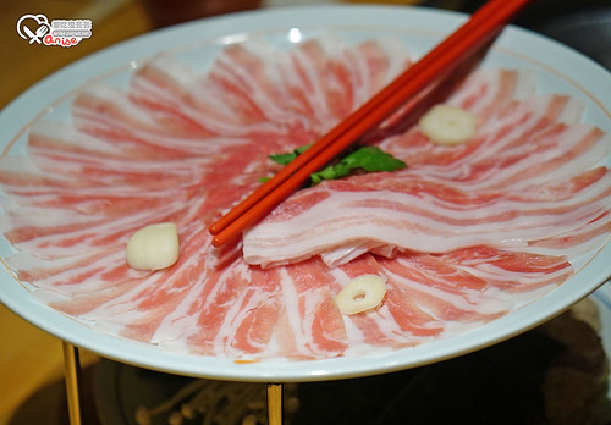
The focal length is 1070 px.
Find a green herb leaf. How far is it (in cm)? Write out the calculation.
Pixel: (347, 163)
Opposite edges: (270, 159), (405, 163)
Size in pixels = √((405 - 270)² + (163 - 159)²) = 135 px
Actual size ≈ 5.0 cm
Depth = focal length · actual size / size in pixels = 1070 · 5.0 / 135 = 39.6 cm
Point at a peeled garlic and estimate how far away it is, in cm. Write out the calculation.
Pixel: (447, 125)
Opposite edges: (419, 122), (474, 127)
Size in pixels = √((474 - 419)² + (127 - 122)²) = 55 px
Actual size ≈ 2.2 cm
Depth = focal length · actual size / size in pixels = 1070 · 2.2 / 55 = 42.8 cm
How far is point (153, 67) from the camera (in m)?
0.471
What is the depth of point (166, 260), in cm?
37.2
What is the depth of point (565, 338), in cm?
39.5
